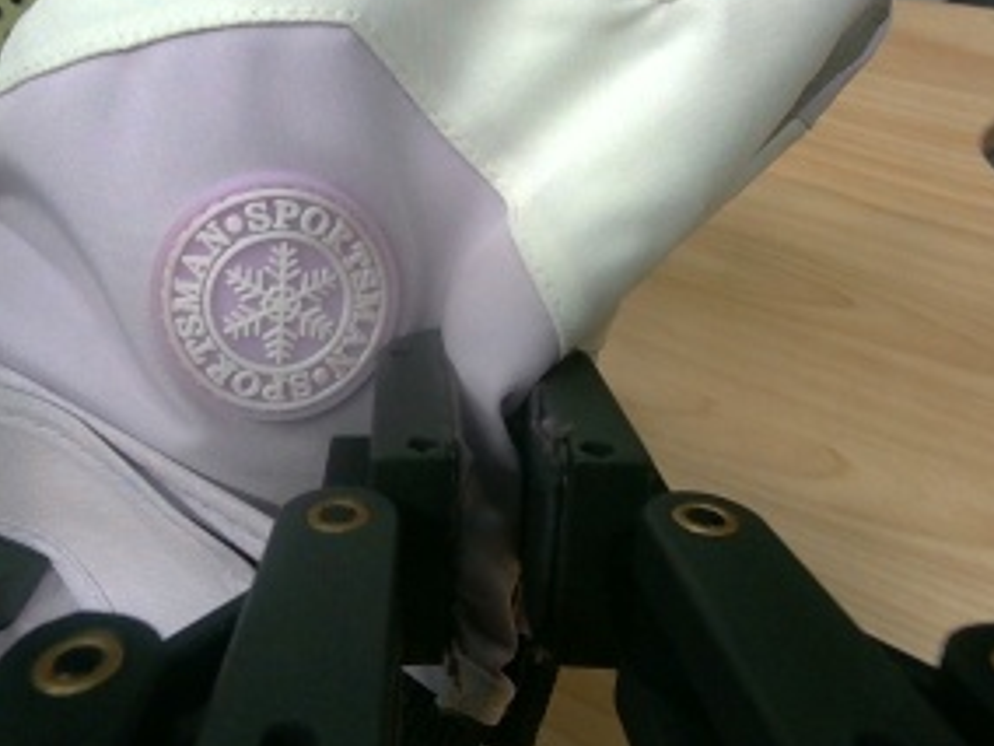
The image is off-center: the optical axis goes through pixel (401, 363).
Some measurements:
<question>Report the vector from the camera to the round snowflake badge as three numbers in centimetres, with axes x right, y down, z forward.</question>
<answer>[-1.4, -0.7, 8.9]</answer>
